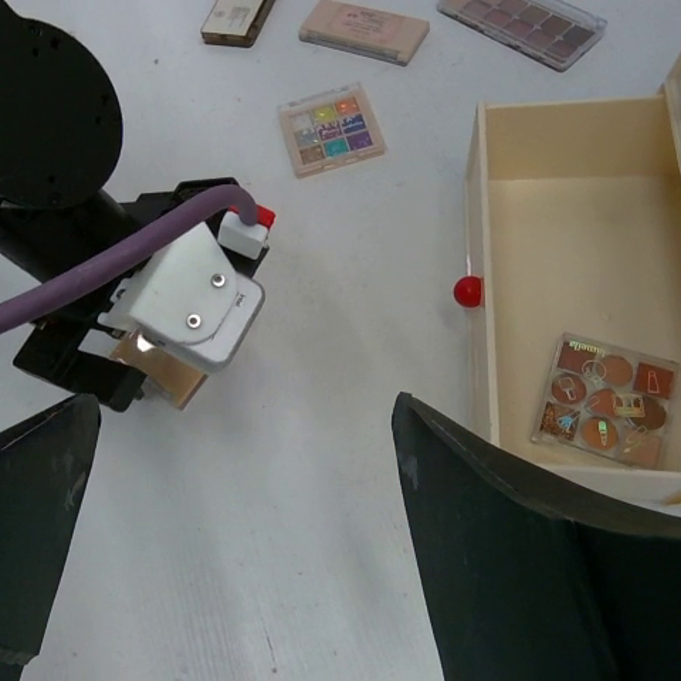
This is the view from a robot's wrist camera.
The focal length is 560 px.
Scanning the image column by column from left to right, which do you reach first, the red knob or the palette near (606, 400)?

the red knob

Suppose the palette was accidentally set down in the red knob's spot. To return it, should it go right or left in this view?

right

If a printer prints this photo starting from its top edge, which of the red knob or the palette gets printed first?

the red knob

